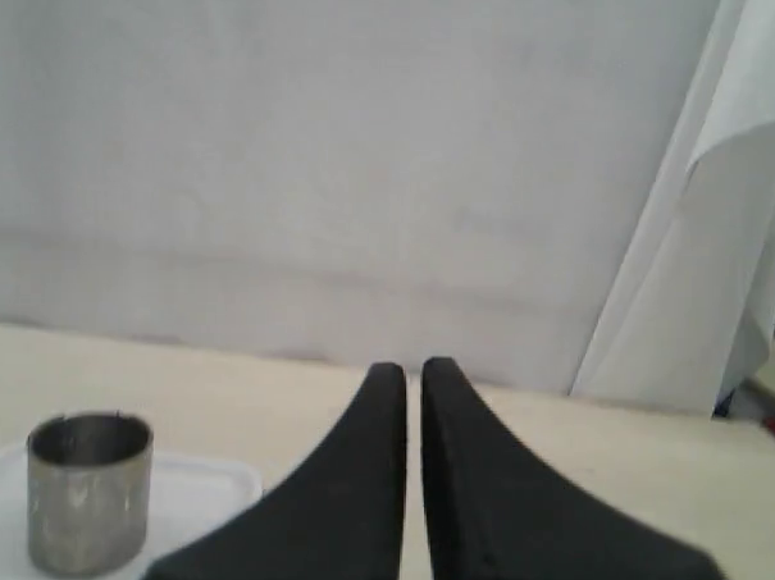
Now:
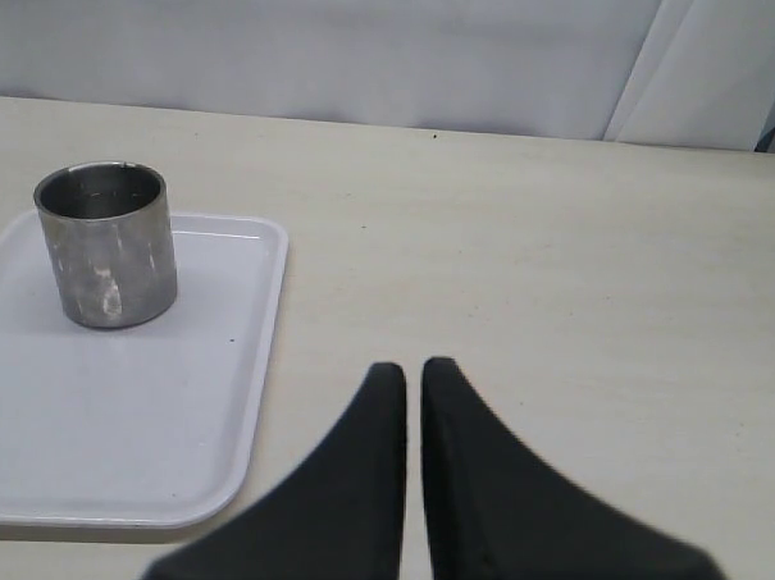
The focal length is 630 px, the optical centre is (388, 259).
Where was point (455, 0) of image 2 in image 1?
[434, 267]
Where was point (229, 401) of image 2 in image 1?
out of view
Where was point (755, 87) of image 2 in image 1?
[704, 358]
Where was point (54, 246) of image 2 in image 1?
[36, 491]
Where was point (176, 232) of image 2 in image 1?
[155, 476]
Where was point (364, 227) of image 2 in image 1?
hidden
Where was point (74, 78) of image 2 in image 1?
[80, 310]
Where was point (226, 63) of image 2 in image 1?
[224, 305]
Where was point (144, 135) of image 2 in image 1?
[136, 368]
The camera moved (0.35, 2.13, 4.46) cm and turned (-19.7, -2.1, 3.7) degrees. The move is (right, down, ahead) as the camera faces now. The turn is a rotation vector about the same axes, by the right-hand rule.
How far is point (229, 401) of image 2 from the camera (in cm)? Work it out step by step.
In image 1: out of view, so can't triangulate
Depth ≈ 36.2 cm
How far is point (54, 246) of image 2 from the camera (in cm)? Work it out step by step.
In image 1: (36, 491)
Lens distortion: small
Corrected for the turn = (36, 491) rotated by (19.7, 2.1, -3.7) degrees = (95, 282)
Shift in x = 95 - 54 = 41 px
Pixels from centre = 95 - 388 = -293 px
Depth = (focal length · move right - pixels from centre · move ahead) / shift = (630 · 0.35 - (-293) · 4.46) / 41 = (220.5 - (-1306.78)) / 41 = 1527.28 / 41 = 37.3 cm
